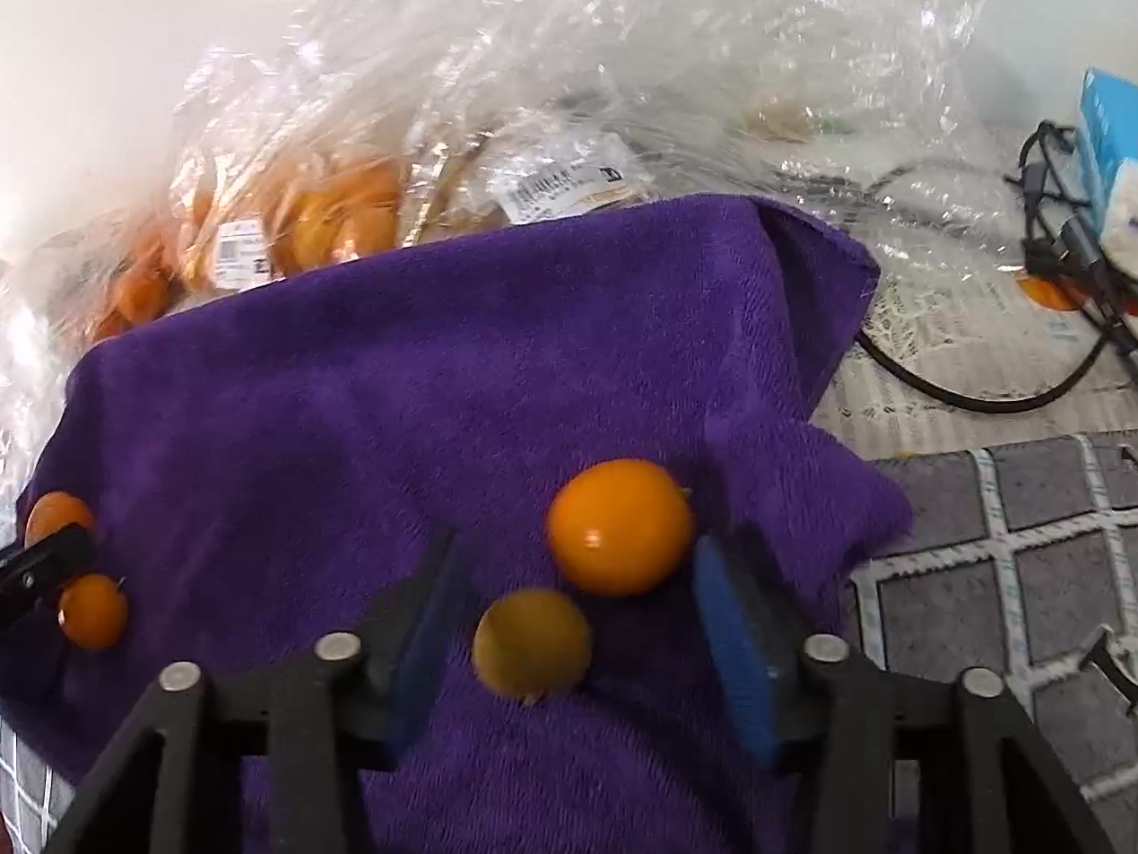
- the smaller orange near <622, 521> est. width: 3.3 cm
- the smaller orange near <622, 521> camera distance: 11.8 cm
